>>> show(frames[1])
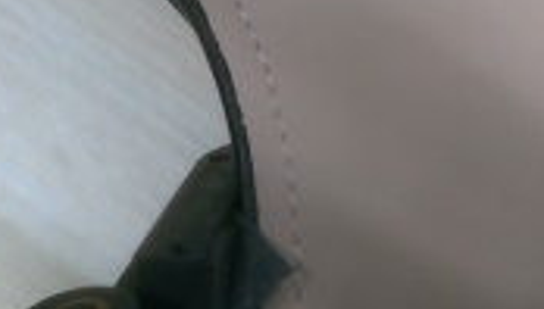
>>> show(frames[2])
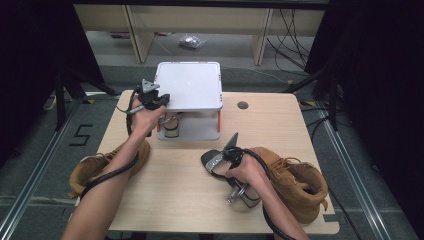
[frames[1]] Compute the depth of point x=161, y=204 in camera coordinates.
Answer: 11.9cm.
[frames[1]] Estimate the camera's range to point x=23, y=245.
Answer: 12.5cm.
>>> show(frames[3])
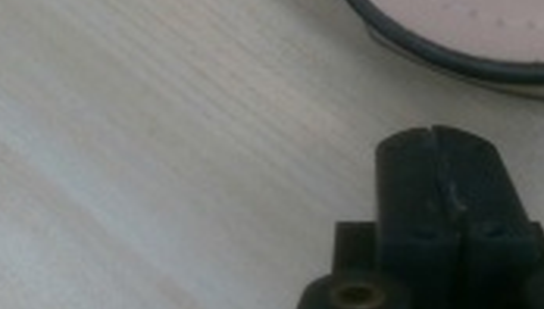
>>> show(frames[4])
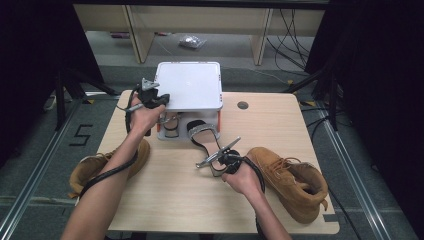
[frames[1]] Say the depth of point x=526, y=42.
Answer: 6.9cm.
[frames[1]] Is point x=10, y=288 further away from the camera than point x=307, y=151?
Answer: Yes.
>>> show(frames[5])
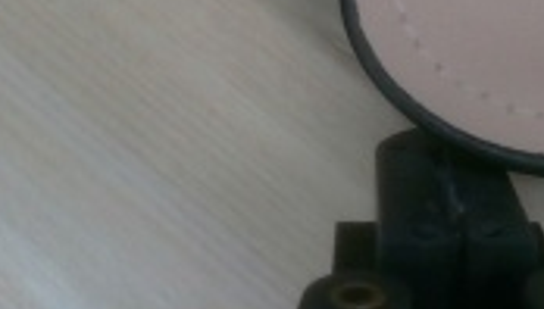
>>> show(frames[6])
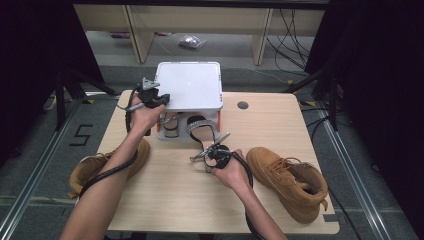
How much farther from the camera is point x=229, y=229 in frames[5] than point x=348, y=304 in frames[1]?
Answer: 6.0cm.
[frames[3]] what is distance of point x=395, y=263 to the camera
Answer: 7.8cm.
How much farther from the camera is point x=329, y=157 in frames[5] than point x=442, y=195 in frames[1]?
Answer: 6.0cm.
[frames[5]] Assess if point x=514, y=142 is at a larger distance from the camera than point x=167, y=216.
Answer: No.
